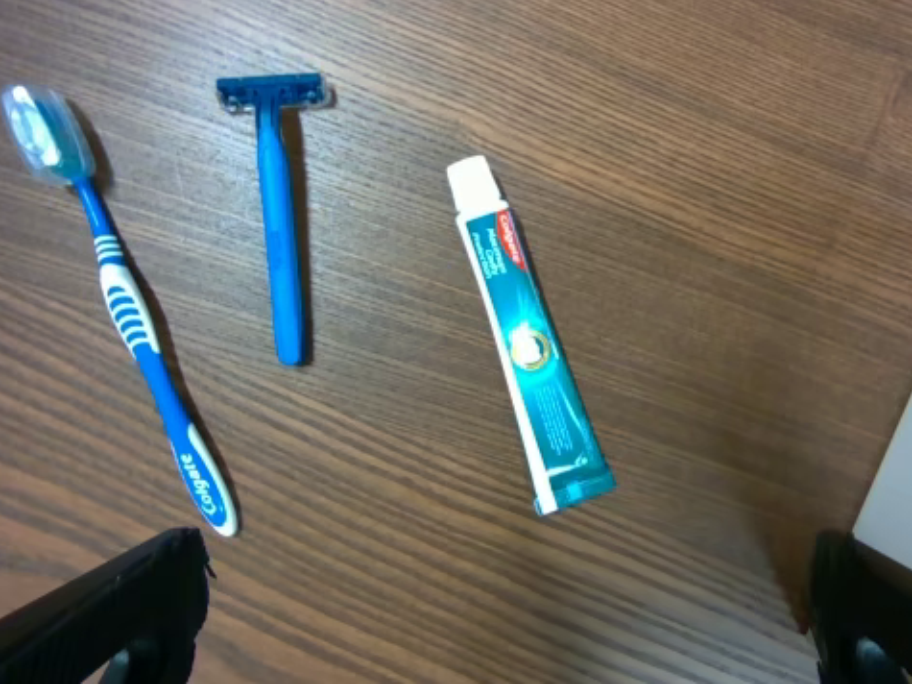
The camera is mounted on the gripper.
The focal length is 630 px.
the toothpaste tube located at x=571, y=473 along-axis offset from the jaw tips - 13.3 cm
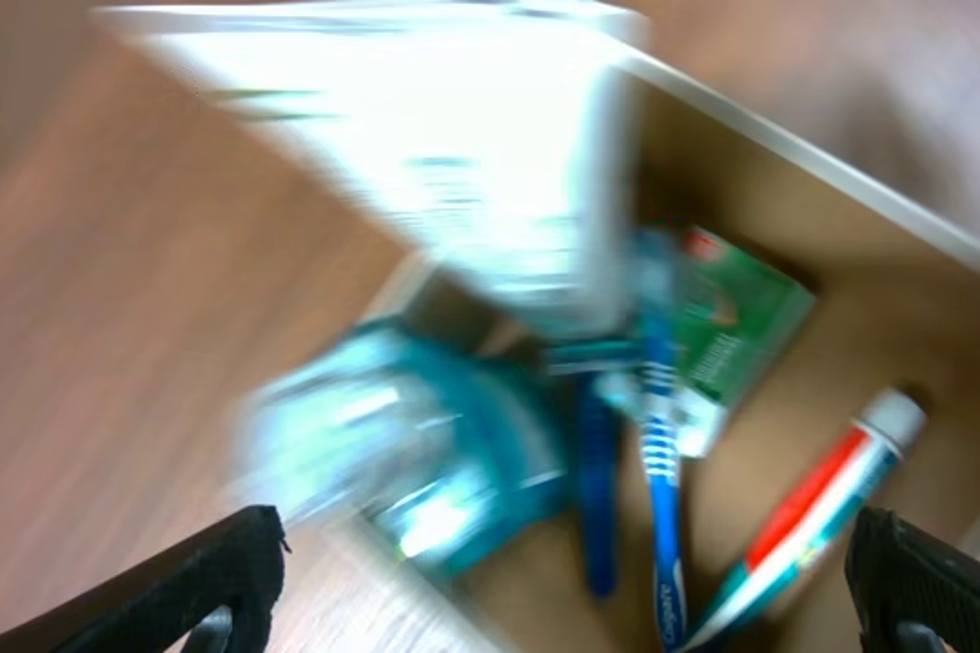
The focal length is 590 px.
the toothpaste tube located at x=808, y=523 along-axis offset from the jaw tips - 11.0 cm
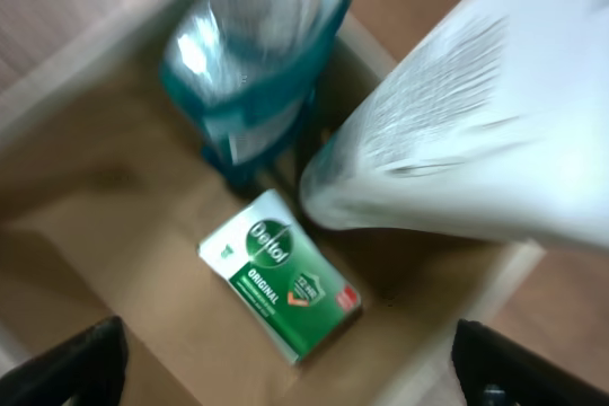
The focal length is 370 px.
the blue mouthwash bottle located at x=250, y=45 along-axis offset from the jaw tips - 5.2 cm
